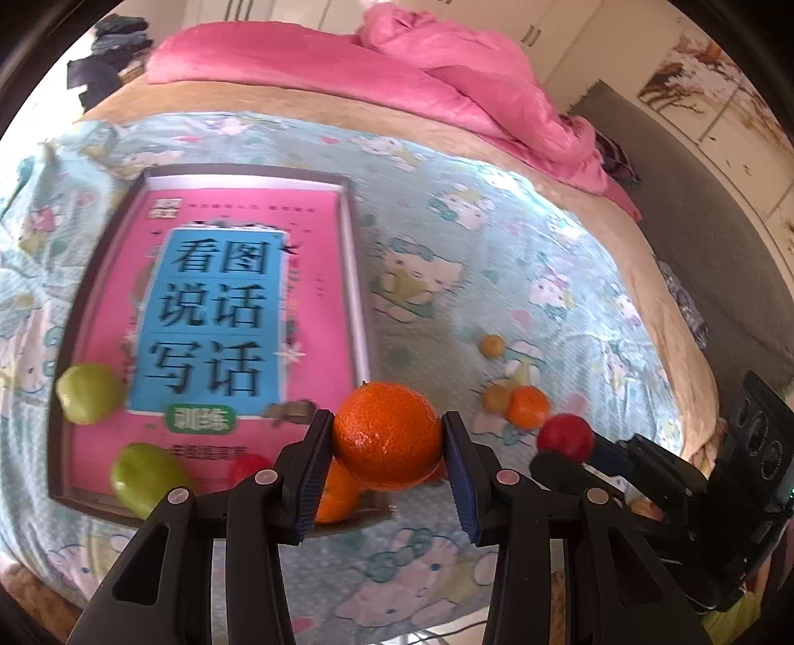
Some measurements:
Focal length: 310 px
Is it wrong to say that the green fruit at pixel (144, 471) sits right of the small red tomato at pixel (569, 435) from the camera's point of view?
yes
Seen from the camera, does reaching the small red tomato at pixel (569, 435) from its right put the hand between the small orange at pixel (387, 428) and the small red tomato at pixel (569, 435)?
no
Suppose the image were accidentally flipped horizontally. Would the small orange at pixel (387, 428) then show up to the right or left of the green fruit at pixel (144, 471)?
left
